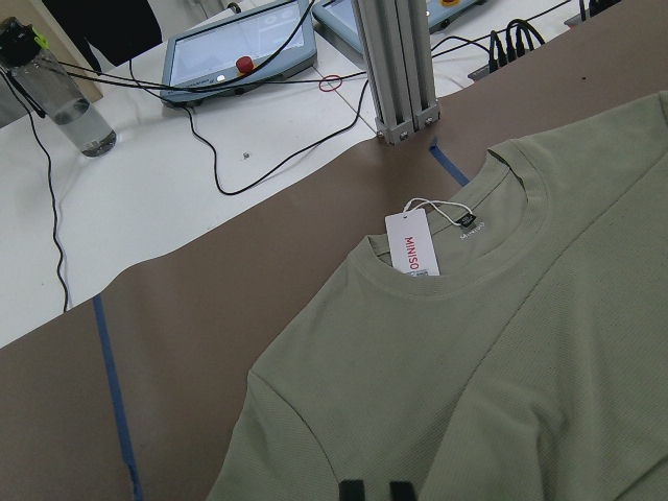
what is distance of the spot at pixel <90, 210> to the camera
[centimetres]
78.9 cm
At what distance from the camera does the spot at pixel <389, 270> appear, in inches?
17.7 in
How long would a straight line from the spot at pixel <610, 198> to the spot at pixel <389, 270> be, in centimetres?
20.9 cm
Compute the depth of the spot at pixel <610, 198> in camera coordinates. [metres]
0.436 m
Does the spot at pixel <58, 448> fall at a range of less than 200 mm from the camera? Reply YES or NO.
NO
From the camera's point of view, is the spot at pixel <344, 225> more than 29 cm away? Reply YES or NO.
YES
